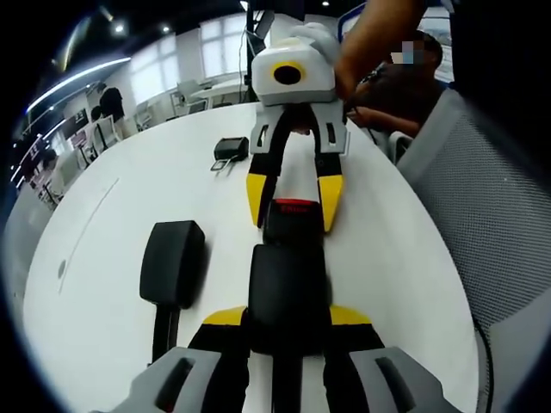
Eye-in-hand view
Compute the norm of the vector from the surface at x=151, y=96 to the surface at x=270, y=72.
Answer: 481.8 cm.
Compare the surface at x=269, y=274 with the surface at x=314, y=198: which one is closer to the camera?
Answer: The surface at x=269, y=274.
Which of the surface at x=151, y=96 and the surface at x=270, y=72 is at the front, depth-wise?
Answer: The surface at x=270, y=72.
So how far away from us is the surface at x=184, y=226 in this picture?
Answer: 13.7 cm.
